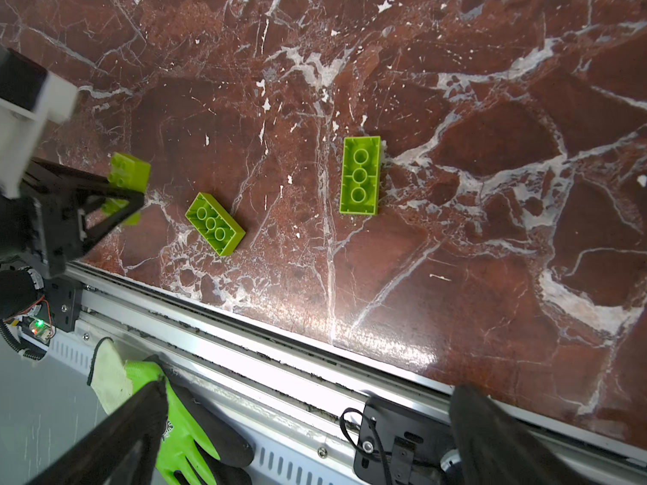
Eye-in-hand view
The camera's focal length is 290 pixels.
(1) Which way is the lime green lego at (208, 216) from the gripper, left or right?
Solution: left
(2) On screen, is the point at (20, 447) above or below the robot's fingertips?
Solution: below
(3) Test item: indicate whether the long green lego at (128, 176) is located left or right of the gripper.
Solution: left
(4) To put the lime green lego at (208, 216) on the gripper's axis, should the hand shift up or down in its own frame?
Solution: down
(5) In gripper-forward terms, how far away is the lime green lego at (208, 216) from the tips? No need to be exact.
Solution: 229 millimeters
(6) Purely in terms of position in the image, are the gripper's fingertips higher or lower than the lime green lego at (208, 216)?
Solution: lower
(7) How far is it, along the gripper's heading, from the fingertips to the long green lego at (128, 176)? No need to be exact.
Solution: 222 millimeters
